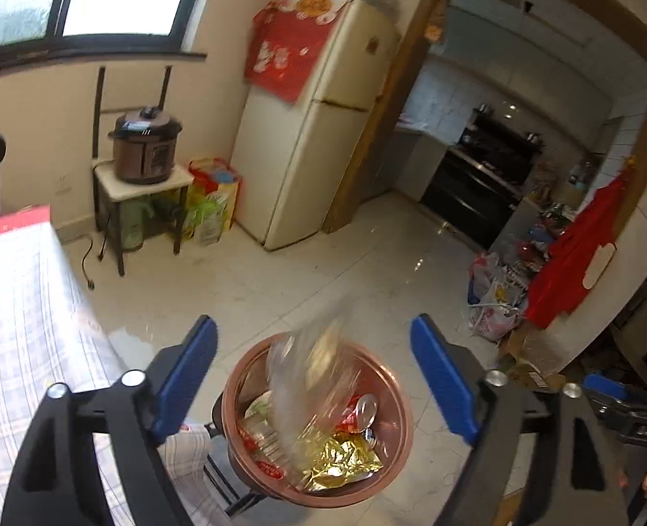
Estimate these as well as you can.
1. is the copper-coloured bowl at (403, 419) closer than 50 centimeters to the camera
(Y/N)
Y
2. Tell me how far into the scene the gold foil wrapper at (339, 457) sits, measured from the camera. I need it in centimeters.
36.0 centimeters
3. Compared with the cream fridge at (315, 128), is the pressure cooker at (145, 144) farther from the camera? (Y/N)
N
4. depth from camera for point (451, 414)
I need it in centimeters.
8.5 centimeters
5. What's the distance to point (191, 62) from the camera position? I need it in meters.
1.073 meters
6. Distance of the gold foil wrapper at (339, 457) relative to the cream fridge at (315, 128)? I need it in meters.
1.242 meters
